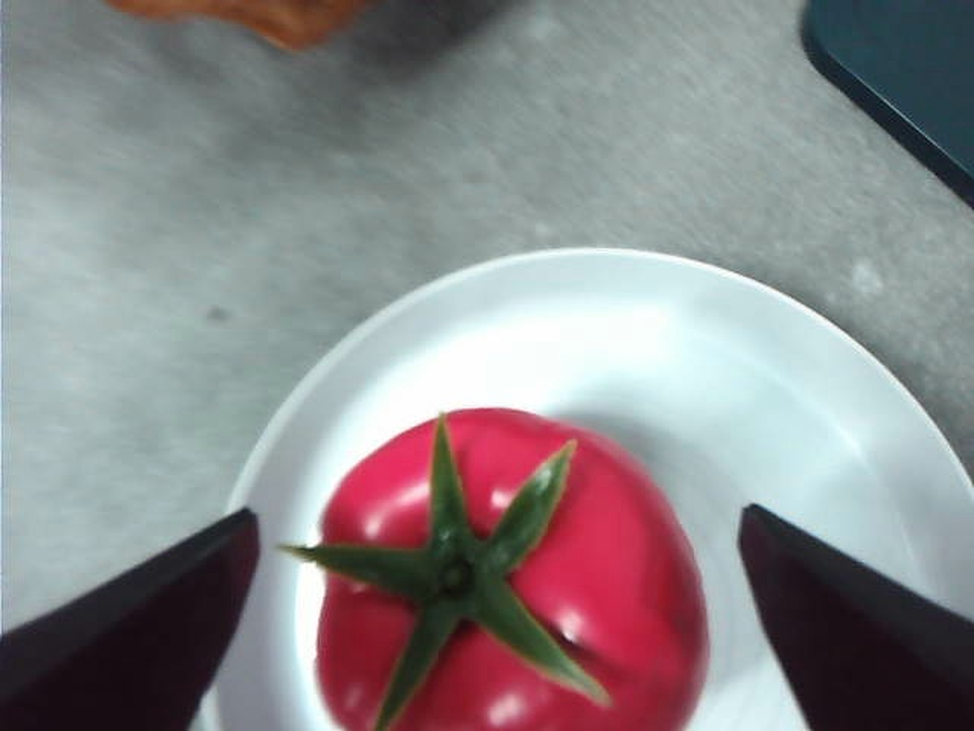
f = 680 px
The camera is 18.8 cm above the table.
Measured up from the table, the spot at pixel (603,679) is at 6.5 cm.
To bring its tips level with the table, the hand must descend 6.3 cm.
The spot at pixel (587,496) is 5.9 cm above the table.
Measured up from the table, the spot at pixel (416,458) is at 6.1 cm.
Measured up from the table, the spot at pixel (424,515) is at 6.3 cm.
